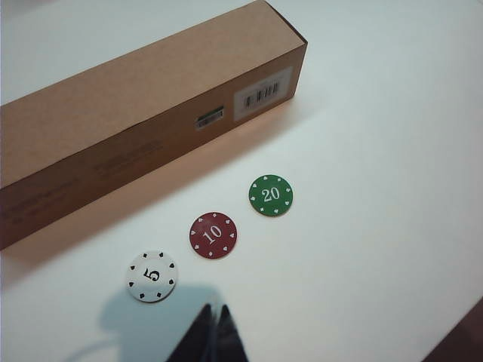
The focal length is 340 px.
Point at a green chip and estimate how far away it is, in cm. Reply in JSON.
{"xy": [271, 195], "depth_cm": 29.9}
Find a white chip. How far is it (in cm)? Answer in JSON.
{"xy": [152, 276], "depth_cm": 26.6}
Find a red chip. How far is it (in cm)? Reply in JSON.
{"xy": [213, 234], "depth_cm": 28.2}
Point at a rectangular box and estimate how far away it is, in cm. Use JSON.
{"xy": [143, 105], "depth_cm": 25.2}
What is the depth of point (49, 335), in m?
0.246
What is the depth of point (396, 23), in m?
0.398
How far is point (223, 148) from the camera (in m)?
0.317
